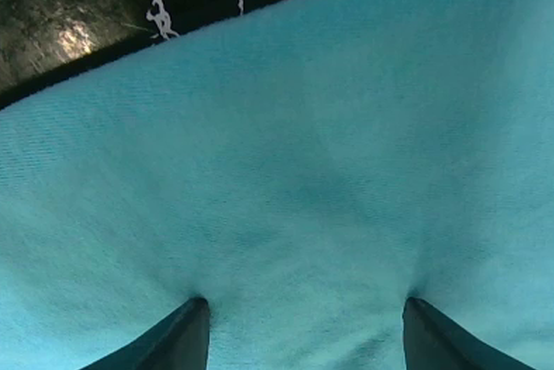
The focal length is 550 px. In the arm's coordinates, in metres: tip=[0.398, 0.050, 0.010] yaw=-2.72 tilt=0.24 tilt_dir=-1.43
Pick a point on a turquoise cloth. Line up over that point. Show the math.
Turquoise cloth: pixel (484, 125)
Spot straight below the gripper: (304, 312)
Offset right in the picture ≈ 0.039 m
Offset up in the picture ≈ 0.054 m
Picture right, in the arm's axes = (cos(yaw), sin(yaw)) = (cos(-2.72), sin(-2.72)) = (-0.912, -0.409)
Picture up, in the arm's axes = (-sin(yaw), cos(yaw)) = (0.409, -0.912)
Move = offset right · picture right + offset up · picture up = 0.039 · (-0.912, -0.409) + 0.054 · (0.409, -0.912) = (-0.013, -0.065) m
Goal = tip + move = (0.398, 0.050) + (-0.013, -0.065) = (0.385, -0.015) m
Distance to move = √((-0.013)² + (-0.065)²) = 0.066 m
Lined up to begin with (within 0.02 m)? 0.066 ≥ 0.02, so no
